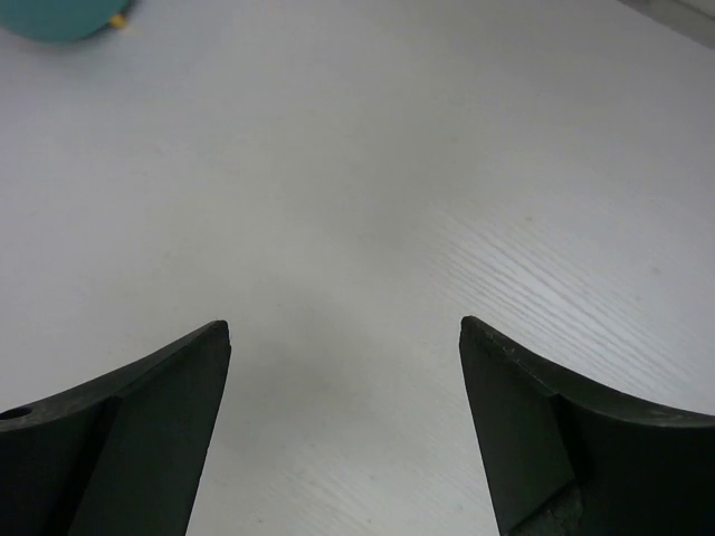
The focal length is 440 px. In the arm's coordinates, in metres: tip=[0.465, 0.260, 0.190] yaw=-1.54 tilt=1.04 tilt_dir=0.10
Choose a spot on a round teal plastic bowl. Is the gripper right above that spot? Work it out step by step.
Round teal plastic bowl: pixel (34, 19)
Going straight down, the gripper lands at: (379, 335)
Gap right in the picture ≈ -0.243 m
Gap up in the picture ≈ 0.230 m
Picture right, in the arm's axes = (cos(yaw), sin(yaw)) = (cos(-1.54), sin(-1.54)) = (0.031, -1.000)
Picture up, in the arm's axes = (-sin(yaw), cos(yaw)) = (1.000, 0.031)
Move = gap right × picture right + gap up × picture up = -0.243 × (0.031, -1.000) + 0.230 × (1.000, 0.031) = (0.222, 0.250) m
Target = tip + move = (0.465, 0.260) + (0.222, 0.250) = (0.687, 0.510) m
Distance to move = √(0.222² + 0.250²) = 0.334 m
Lined up (within 0.02 m)? 0.334 ≥ 0.02, so no
